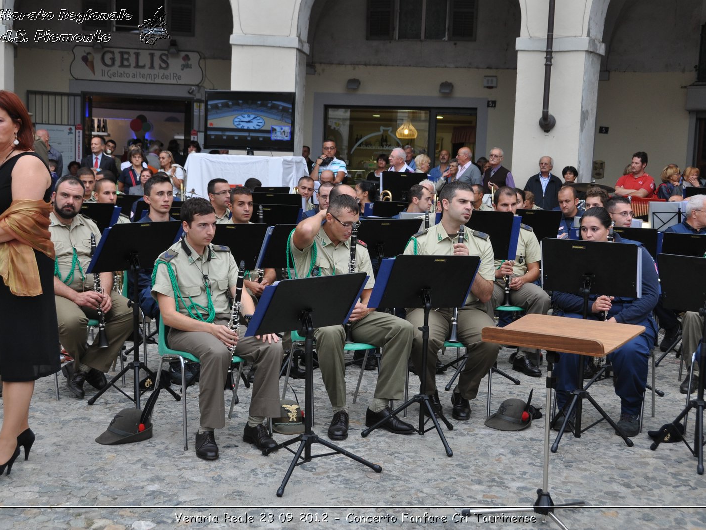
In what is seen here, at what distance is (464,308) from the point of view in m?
6.02

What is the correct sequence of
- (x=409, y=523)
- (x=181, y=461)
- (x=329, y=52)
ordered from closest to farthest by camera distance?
(x=409, y=523) < (x=181, y=461) < (x=329, y=52)

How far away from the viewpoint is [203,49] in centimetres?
1692

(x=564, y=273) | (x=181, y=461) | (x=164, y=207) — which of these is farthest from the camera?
(x=164, y=207)

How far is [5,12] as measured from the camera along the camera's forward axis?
41.3ft

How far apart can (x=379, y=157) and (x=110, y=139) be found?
19.9ft

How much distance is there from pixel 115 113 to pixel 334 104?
4.94m

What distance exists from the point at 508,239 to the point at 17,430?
424cm

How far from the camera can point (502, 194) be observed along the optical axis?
7744 millimetres

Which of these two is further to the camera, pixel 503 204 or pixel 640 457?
pixel 503 204

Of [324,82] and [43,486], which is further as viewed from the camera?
[324,82]

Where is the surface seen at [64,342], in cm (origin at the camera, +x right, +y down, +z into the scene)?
(-212, 57, 572)

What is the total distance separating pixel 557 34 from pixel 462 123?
4.84 metres

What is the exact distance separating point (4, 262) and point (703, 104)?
14.2 meters

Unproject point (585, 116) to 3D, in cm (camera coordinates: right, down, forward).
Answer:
(356, -227, 1189)

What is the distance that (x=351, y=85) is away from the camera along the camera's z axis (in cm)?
1658

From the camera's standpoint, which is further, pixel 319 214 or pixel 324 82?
pixel 324 82

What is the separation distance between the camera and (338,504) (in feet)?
13.6

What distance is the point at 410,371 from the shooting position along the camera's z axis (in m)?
6.81

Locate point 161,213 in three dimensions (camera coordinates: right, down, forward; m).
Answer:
(-1.64, -0.44, 6.66)

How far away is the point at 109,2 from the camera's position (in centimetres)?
1712

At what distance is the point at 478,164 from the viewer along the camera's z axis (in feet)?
45.0

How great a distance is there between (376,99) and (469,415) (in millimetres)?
11892
